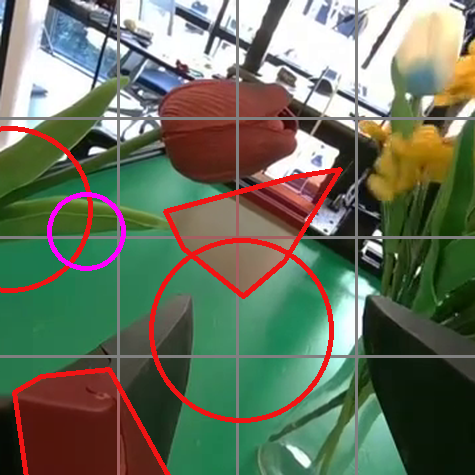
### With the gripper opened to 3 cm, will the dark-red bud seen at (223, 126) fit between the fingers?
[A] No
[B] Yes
[A] No

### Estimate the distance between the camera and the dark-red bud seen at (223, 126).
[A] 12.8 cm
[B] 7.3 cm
[A] 12.8 cm

